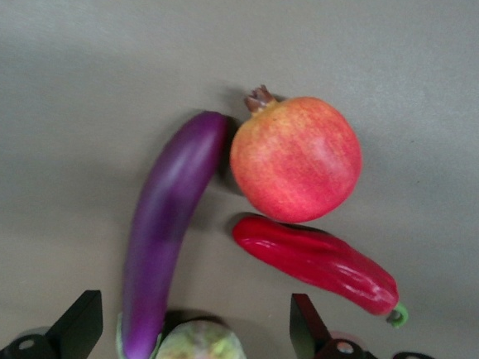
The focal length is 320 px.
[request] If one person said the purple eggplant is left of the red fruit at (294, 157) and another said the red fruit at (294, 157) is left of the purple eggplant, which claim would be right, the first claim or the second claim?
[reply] the first claim
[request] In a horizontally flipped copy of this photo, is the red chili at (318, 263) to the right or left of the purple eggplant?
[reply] left
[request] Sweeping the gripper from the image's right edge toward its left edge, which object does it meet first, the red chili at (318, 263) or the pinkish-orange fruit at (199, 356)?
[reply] the red chili
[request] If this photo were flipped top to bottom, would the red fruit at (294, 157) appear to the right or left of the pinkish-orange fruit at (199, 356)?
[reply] right
